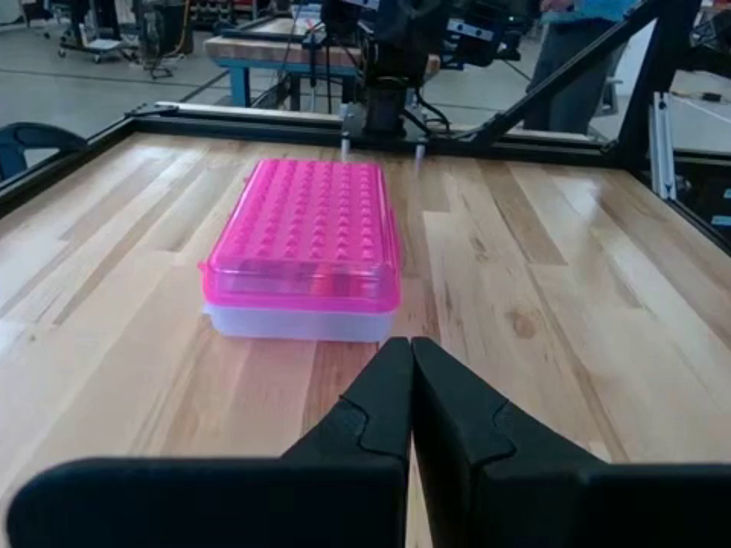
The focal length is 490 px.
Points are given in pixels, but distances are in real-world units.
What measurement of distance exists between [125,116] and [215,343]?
21.85 inches

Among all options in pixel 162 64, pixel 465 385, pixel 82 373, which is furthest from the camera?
pixel 162 64

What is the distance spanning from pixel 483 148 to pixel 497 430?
0.717 meters

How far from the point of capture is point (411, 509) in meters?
0.240

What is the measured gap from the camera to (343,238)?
1.146 feet

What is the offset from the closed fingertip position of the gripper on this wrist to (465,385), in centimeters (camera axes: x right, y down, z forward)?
(0.5, -0.2, -3.0)

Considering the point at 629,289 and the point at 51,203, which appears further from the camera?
the point at 51,203

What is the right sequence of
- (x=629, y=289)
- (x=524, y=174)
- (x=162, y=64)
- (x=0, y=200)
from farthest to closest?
(x=162, y=64) → (x=524, y=174) → (x=0, y=200) → (x=629, y=289)

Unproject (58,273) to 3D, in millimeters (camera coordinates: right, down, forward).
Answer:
(-248, -1, 398)

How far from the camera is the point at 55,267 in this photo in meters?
0.405

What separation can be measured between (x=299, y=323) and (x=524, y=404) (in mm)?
155

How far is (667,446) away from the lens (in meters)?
0.282

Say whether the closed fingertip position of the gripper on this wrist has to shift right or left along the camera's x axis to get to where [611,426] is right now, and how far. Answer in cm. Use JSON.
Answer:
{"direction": "right", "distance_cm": 13.7}

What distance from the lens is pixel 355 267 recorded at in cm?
31.8

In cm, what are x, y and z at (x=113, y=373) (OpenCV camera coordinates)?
(-15.7, 6.2, 30.6)

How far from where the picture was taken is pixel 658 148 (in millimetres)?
673

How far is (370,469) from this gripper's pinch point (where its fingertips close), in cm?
7.4

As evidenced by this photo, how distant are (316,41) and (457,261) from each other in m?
1.488

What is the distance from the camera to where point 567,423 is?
0.960 feet

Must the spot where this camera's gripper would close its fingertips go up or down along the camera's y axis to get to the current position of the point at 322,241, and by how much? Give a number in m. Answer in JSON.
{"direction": "up", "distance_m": 0.043}

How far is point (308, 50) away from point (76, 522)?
1842 millimetres

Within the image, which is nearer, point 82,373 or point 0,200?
point 82,373

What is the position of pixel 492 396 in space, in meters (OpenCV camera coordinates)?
(0.020, 0.019, 0.076)

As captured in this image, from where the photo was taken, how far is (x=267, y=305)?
0.322m

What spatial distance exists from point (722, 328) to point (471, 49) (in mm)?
358

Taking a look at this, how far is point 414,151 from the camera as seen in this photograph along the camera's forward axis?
720 mm

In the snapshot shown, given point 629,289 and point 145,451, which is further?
point 629,289
